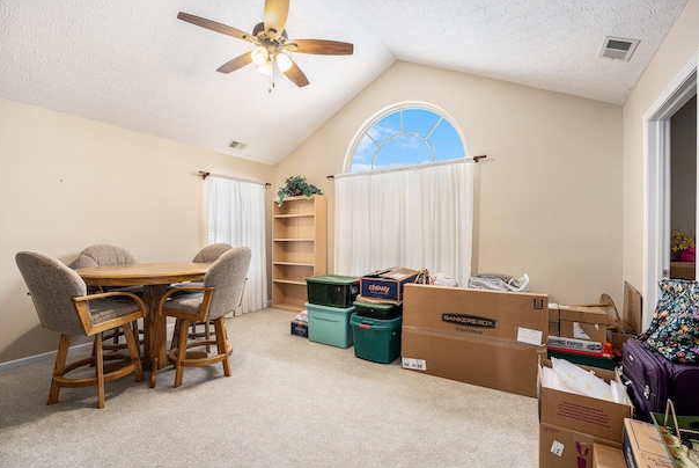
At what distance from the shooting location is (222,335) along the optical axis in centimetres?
251

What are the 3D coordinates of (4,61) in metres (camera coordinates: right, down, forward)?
(-2.77, -1.37, 2.41)

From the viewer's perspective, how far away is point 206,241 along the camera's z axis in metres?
4.20

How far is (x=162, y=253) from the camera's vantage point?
375cm

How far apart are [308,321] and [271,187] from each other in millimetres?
2672

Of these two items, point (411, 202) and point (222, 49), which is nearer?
point (222, 49)

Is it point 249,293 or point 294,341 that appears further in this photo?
point 249,293

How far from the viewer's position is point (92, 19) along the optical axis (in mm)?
2362

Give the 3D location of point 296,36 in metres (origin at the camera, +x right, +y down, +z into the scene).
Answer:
(-0.55, -2.05, 3.20)

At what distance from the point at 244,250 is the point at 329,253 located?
7.17 ft

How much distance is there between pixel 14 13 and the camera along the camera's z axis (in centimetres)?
215

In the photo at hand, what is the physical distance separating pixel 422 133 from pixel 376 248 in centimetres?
161

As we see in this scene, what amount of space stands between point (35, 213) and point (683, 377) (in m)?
4.60

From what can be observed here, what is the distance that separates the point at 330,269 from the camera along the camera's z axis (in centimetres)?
460

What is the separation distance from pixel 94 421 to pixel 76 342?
5.34 feet

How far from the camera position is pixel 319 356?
2.97m

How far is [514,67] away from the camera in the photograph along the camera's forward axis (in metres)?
2.97

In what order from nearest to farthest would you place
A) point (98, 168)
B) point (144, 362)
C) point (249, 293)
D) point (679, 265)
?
point (679, 265), point (144, 362), point (98, 168), point (249, 293)

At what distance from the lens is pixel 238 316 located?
4.34m

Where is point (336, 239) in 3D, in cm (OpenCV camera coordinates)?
(-20, 8, 444)

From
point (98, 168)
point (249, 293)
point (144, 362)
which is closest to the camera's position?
point (144, 362)

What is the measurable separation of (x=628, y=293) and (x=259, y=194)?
4.56 meters

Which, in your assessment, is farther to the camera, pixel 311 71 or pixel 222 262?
pixel 311 71
